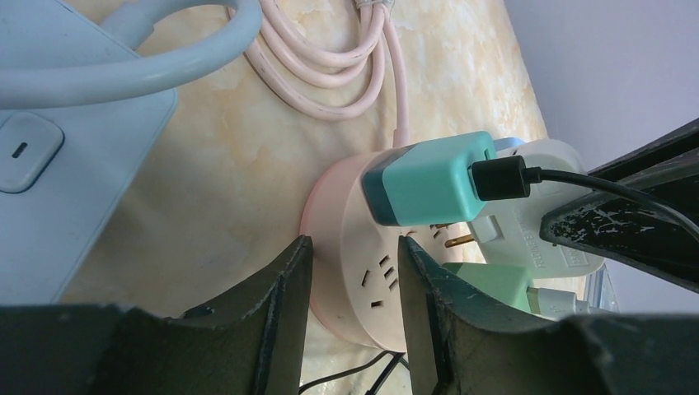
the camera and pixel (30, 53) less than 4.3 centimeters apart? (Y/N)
N.
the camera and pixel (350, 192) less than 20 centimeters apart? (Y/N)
Y.
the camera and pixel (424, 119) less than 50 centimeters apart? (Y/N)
Y.
